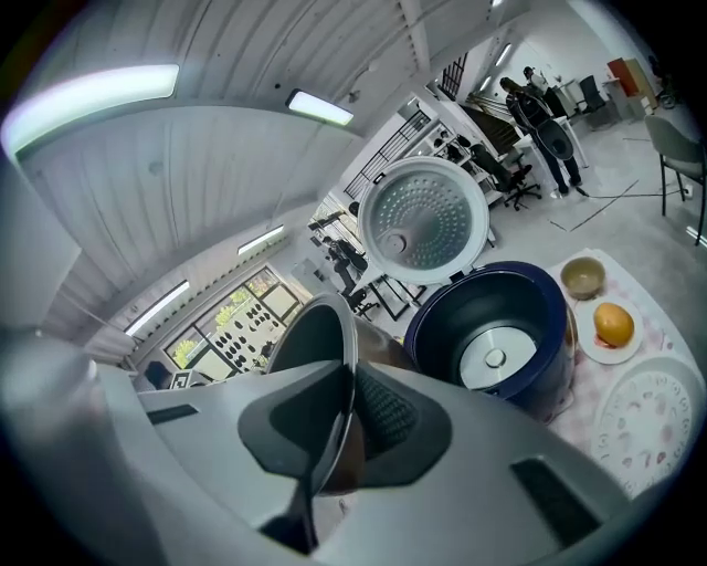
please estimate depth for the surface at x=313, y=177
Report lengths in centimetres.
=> The surface at x=313, y=177 sits about 297.0 cm away.
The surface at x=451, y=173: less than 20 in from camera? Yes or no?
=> yes
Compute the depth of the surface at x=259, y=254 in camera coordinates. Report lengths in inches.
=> About 162.5 in from the camera.
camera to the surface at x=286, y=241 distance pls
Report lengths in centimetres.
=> Roughly 462.9 cm.
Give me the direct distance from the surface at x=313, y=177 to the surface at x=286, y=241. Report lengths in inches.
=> I get 87.4 in.
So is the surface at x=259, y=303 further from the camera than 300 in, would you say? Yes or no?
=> no
